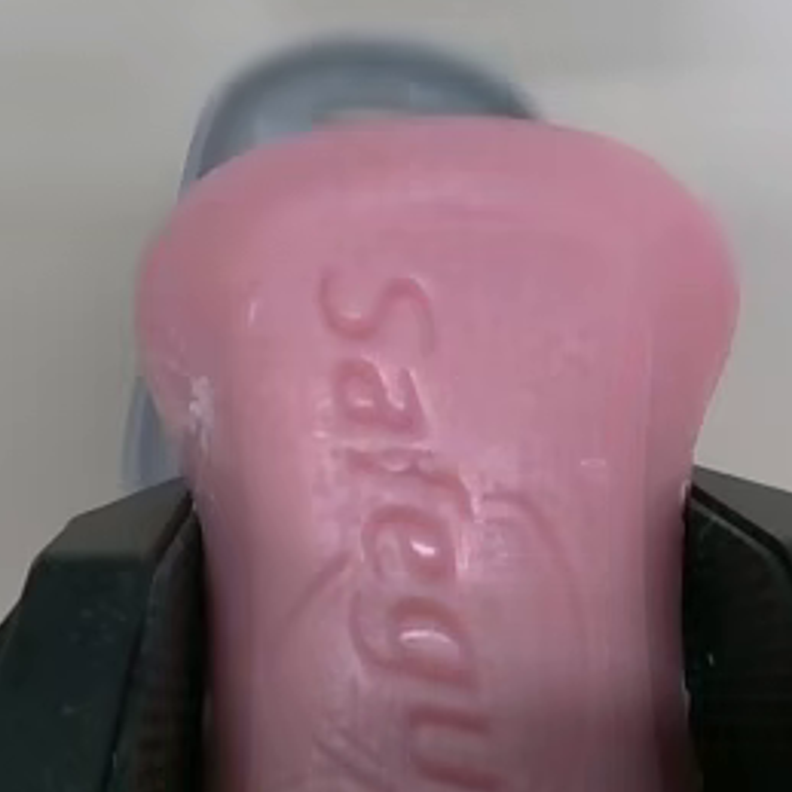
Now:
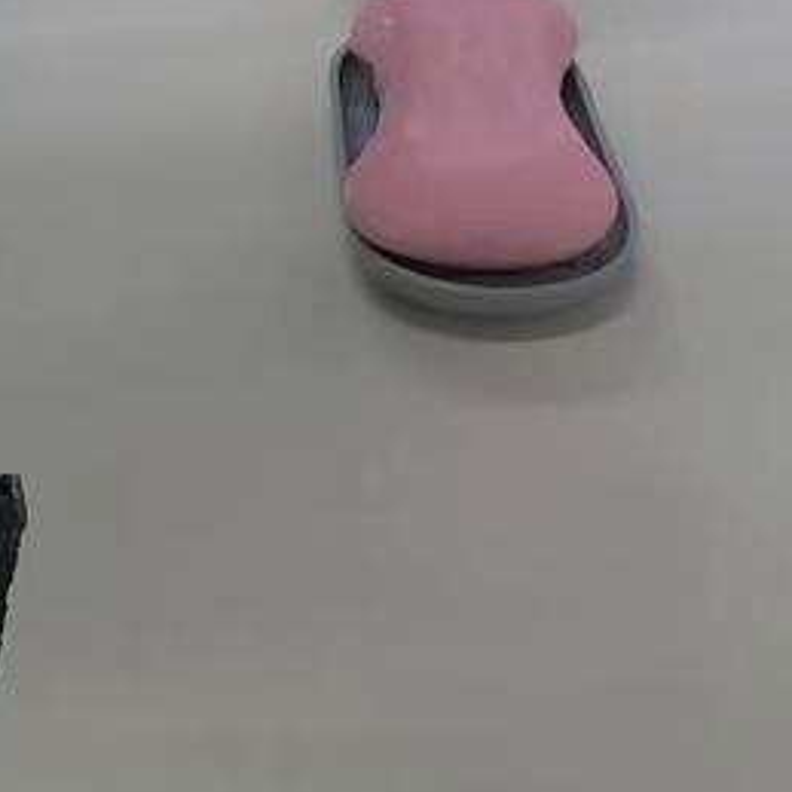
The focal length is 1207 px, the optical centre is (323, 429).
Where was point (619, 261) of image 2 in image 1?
moved
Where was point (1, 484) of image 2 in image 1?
on the gripper
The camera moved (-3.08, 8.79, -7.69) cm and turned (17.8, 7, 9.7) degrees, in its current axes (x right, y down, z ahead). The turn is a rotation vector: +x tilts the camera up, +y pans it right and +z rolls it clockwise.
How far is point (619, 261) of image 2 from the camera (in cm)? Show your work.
In image 1: it moved, so can't triangulate
Estimated depth ≈ 21.8 cm
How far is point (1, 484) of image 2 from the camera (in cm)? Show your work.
In image 1: it moves with the camera, so can't triangulate
Estimated depth ≈ 9.9 cm
